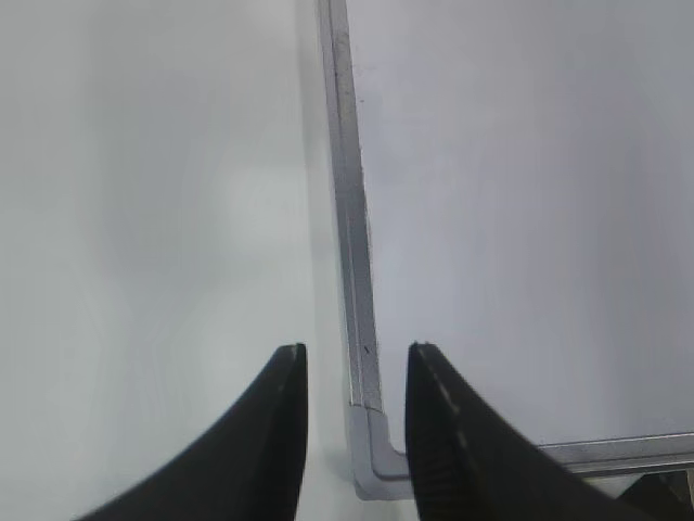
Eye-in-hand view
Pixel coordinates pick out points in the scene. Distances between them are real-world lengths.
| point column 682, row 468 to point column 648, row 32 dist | 26.0 cm |
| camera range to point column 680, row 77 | 33.5 cm |
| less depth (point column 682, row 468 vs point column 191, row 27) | point column 682, row 468 |
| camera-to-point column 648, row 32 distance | 34.0 cm |
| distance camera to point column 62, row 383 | 29.9 cm |
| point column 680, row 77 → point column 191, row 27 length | 30.7 cm |
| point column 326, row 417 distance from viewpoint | 29.8 cm |
